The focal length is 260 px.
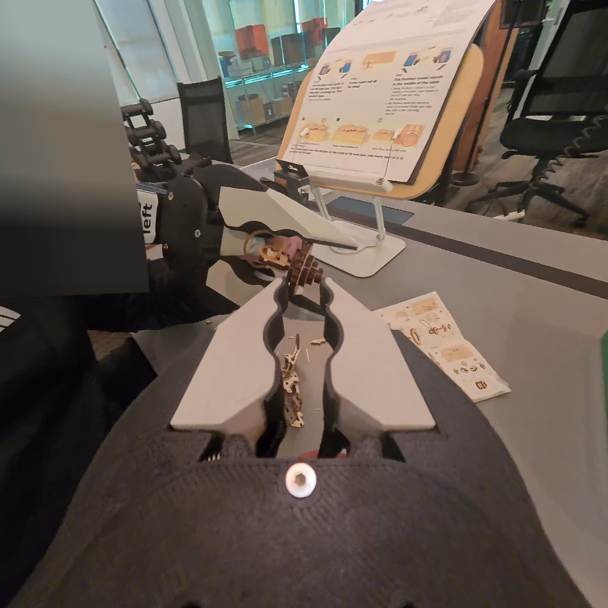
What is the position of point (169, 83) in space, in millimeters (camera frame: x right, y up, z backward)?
(-2221, 3641, -4205)

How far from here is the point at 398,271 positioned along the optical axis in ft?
1.708

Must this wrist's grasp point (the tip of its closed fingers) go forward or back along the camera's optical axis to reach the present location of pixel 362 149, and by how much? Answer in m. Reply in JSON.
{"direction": "forward", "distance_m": 0.300}

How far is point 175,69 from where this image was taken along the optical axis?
4.144 m

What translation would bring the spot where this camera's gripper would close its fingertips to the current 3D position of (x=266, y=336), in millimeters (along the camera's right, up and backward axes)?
(-14, -27, 61)

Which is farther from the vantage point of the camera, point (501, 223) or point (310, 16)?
point (310, 16)

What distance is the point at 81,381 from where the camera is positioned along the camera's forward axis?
0.264 m

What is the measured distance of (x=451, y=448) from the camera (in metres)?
0.059

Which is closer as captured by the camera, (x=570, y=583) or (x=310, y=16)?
(x=570, y=583)

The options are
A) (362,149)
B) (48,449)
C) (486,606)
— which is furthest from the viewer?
(362,149)

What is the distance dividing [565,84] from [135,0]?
210.06 inches

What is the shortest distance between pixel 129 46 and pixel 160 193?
5674 millimetres

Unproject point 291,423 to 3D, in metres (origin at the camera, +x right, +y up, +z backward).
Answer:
(-0.016, -0.149, -0.319)

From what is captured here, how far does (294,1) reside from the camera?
437.3cm

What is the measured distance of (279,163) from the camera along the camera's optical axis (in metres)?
0.507

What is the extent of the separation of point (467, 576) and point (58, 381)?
328 millimetres

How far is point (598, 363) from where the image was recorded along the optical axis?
0.333 m

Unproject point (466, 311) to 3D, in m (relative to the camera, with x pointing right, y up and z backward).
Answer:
(0.270, -0.012, -0.424)

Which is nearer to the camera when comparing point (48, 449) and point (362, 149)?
point (48, 449)

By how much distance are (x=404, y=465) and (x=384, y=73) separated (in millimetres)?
590

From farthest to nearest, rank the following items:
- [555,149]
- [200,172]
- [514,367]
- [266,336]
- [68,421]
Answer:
[555,149] → [514,367] → [68,421] → [200,172] → [266,336]

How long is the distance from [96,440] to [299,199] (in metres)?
0.447

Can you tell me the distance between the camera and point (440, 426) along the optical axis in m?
0.063

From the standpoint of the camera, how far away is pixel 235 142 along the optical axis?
15.215 ft

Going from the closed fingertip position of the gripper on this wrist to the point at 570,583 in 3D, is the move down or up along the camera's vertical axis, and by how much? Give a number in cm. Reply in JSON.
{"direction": "down", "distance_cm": 6.0}

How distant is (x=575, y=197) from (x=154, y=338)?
2.761 metres

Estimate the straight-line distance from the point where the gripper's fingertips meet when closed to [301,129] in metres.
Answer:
0.511
